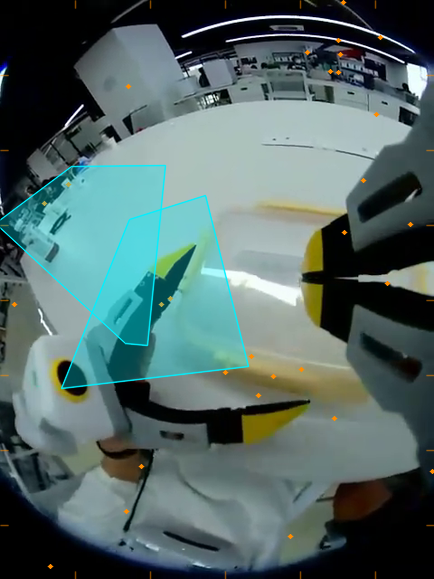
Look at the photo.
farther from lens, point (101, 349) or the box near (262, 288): box near (262, 288)
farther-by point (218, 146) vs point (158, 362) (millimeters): 207
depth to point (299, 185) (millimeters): 271
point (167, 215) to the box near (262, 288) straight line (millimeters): 227
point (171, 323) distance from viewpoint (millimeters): 230
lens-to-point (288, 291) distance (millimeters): 204
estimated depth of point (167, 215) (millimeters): 331
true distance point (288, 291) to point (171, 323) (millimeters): 147
